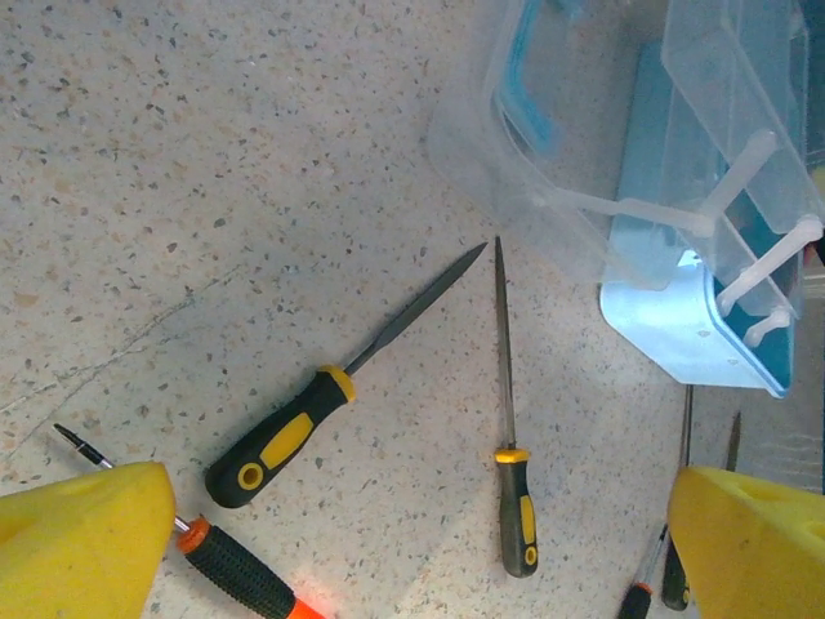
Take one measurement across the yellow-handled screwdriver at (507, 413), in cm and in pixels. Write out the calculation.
Actual size ≈ 15.0 cm
Endpoints: (495, 275), (522, 577)
Size in pixels = √((522 − 495)² + (577 − 275)²) = 303 px
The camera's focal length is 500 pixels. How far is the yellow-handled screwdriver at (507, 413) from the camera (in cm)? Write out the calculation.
Depth = focal length × actual size / size in pixels = 500 × 15.0 / 303 = 24.8 cm
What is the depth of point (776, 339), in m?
0.340
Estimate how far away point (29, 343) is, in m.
0.140
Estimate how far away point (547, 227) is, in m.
0.267
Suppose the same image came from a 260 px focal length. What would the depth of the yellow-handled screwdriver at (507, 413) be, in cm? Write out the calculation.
Depth = focal length × actual size / size in pixels = 260 × 15.0 / 303 = 12.9 cm
